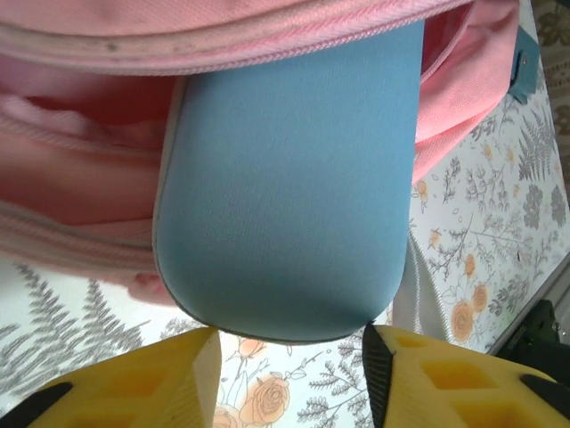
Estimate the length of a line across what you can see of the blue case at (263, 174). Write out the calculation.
Real span: about 6.7 cm
Opposite edges: (162, 166), (411, 187)
Span in pixels = sqrt((411 - 162)^2 + (187 - 166)^2) = 250 px
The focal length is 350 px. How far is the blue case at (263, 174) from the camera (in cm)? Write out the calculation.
Depth = focal length * real span / span in pixels = 350 * 6.7 / 250 = 9.4 cm
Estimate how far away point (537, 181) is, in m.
0.462
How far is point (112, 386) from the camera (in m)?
0.069
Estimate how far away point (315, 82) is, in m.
0.088
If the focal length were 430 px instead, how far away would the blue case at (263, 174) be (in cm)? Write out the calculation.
Depth = focal length * real span / span in pixels = 430 * 6.7 / 250 = 11.5 cm
